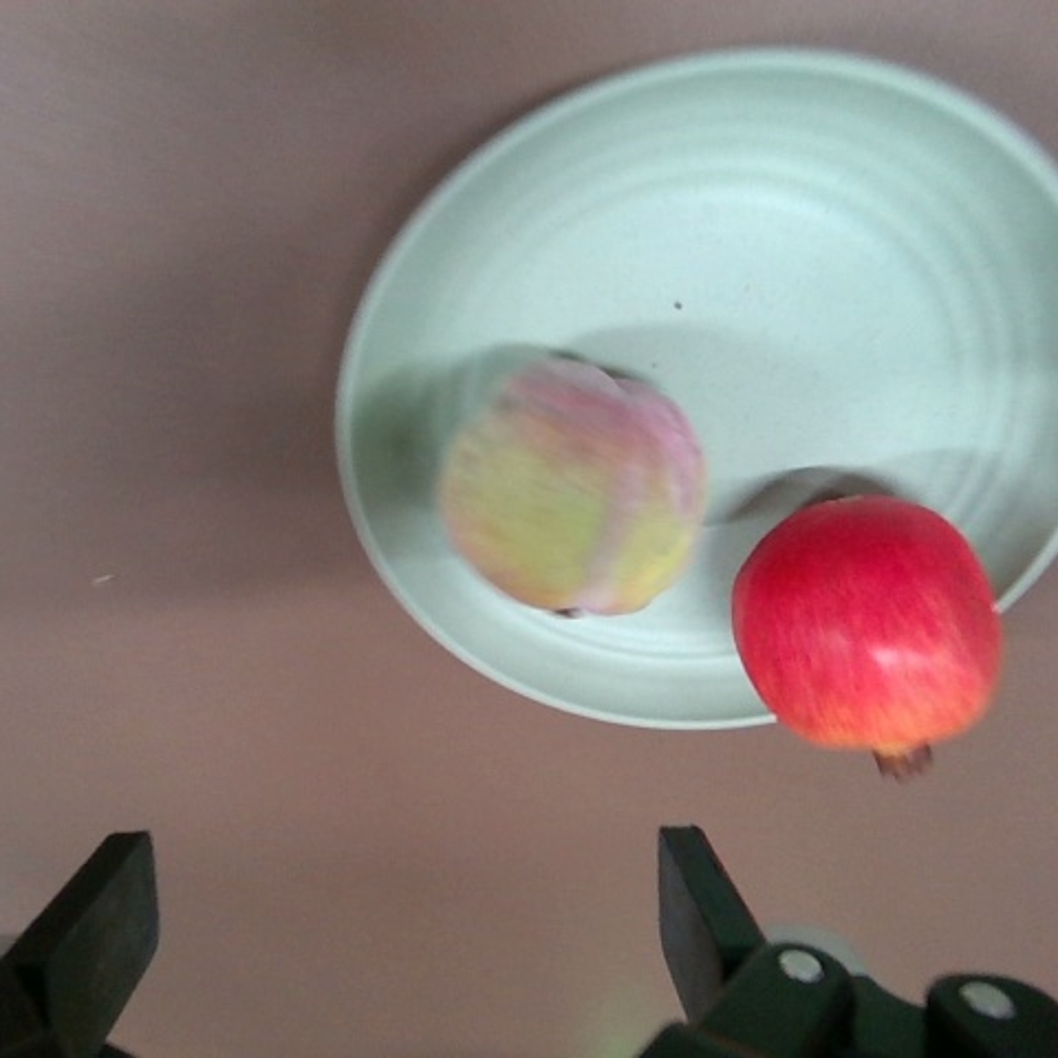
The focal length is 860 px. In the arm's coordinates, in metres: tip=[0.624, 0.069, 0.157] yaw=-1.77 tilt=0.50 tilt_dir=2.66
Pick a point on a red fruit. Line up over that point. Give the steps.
Red fruit: at (867, 629)
Spot straight below the gripper: (471, 560)
Gap right in the picture ≈ 0.112 m
Gap up in the picture ≈ -0.017 m
Picture right, in the arm's axes = (cos(yaw), sin(yaw)) = (cos(-1.77), sin(-1.77)) = (-0.198, -0.980)
Picture up, in the arm's axes = (-sin(yaw), cos(yaw)) = (0.980, -0.198)
Move = gap right × picture right + gap up × picture up = 0.112 × (-0.198, -0.980) + (-0.017) × (0.980, -0.198) = (-0.039, -0.106) m
Target = tip + move = (0.624, 0.069) + (-0.039, -0.106) = (0.585, -0.037) m
Distance to move = √((-0.039)² + (-0.106)²) = 0.113 m
Lined up already (within 0.02 m)? 0.113 ≥ 0.02, so no
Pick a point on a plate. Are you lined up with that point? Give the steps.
Plate: at (807, 241)
Spot straight below the gripper: (471, 560)
Gap right in the picture ≈ 0.088 m
Gap up in the picture ≈ 0.073 m
Picture right, in the arm's axes = (cos(yaw), sin(yaw)) = (cos(-1.77), sin(-1.77)) = (-0.198, -0.980)
Picture up, in the arm's axes = (-sin(yaw), cos(yaw)) = (0.980, -0.198)
Move = gap right × picture right + gap up × picture up = 0.088 × (-0.198, -0.980) + 0.073 × (0.980, -0.198) = (0.054, -0.101) m
Target = tip + move = (0.624, 0.069) + (0.054, -0.101) = (0.678, -0.032) m
Distance to move = √(0.054² + (-0.101)²) = 0.115 m
Lined up (within 0.02 m)? 0.115 ≥ 0.02, so no
